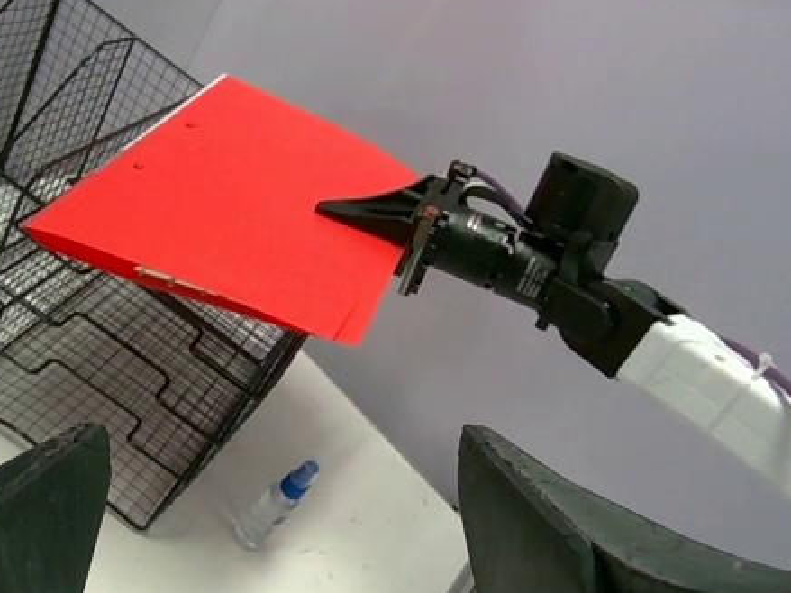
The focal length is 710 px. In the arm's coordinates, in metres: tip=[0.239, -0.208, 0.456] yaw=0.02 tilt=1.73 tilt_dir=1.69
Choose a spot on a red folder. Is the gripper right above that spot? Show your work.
Red folder: at (200, 215)
Spot straight below the gripper: below the image
Error right in the image ≈ 0.011 m
Error up in the image ≈ 0.371 m
Image right, in the arm's axes = (cos(yaw), sin(yaw)) = (cos(0.02), sin(0.02)) = (1.000, 0.020)
Image up, in the arm's axes = (-sin(yaw), cos(yaw)) = (-0.020, 1.000)
Move = error right × image right + error up × image up = 0.011 × (1.000, 0.020) + 0.371 × (-0.020, 1.000) = (0.004, 0.371) m
Goal = tip + move = (0.239, -0.208) + (0.004, 0.371) = (0.243, 0.163) m
Distance to move = √(0.004² + 0.371²) = 0.371 m
Lined up (within 0.02 m)? 0.371 ≥ 0.02, so no
